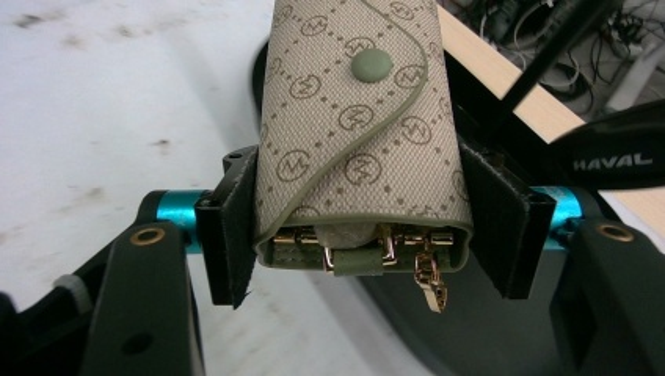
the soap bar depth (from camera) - No soap bar in this image.
the beige key pouch depth - 8.5 centimetres.
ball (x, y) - No ball in this image.
